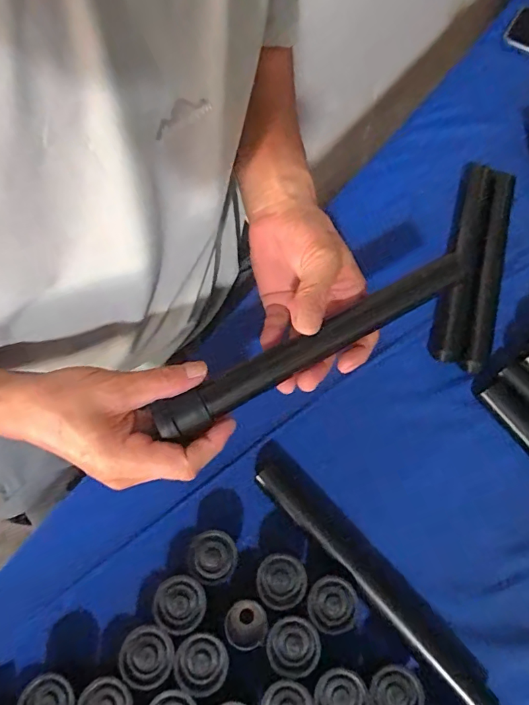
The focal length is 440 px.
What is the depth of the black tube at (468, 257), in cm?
43.4
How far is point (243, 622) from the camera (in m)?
0.302
